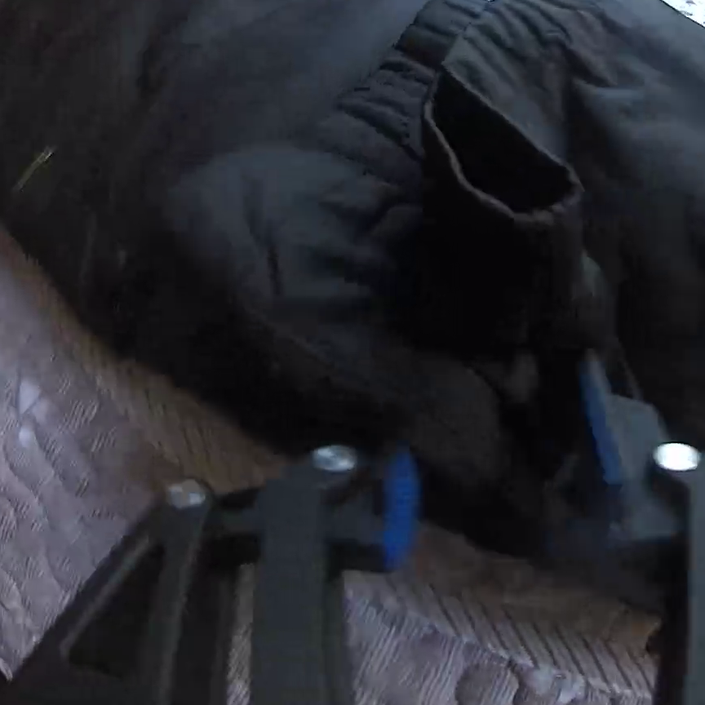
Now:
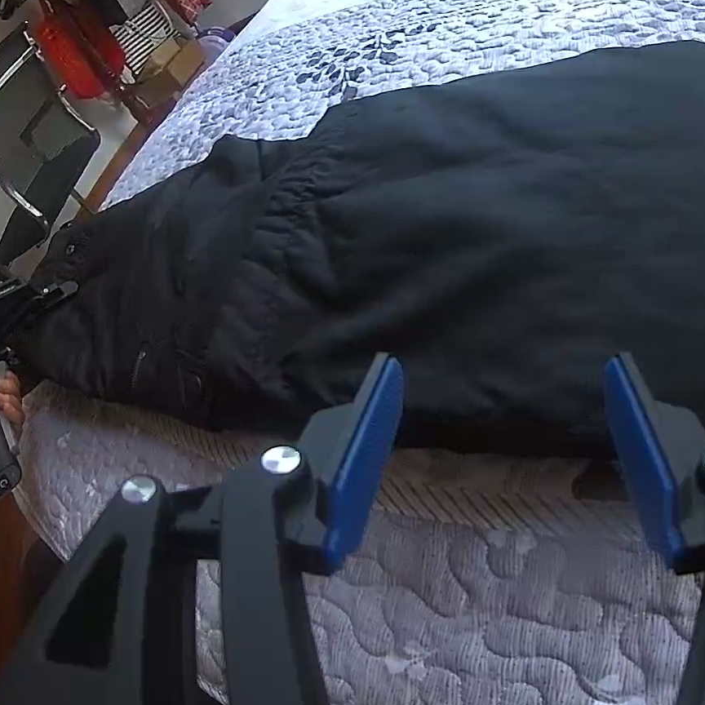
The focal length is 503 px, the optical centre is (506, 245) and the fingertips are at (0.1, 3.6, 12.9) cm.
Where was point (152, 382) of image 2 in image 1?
[39, 216]
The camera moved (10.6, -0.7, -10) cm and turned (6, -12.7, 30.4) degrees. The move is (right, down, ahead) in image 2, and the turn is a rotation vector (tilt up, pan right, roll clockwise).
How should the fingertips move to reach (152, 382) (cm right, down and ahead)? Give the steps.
Match in image 1: (39, 216)
Lens distortion: too large to triangulate
Depth by eye: about 24.0 cm
Right of the camera: about -21.4 cm
Down from the camera: about 8.3 cm
Offset = (right, down, depth) - fingertips = (-21.4, 8.3, 24.0) - (0.1, 3.6, 12.9) = (-21.5, 4.7, 11.1) cm
If I closed now, would that point be between the fingertips? no
